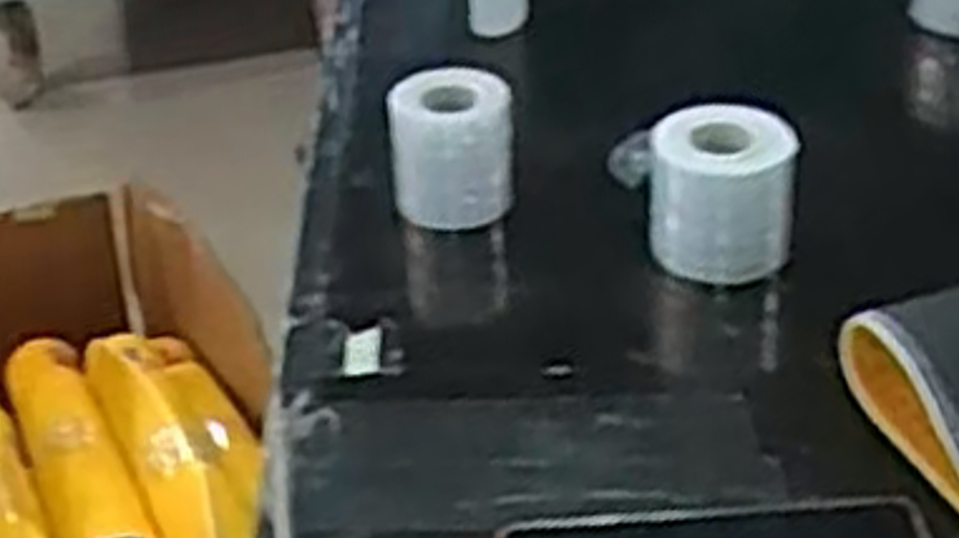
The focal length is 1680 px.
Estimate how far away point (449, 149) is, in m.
0.853
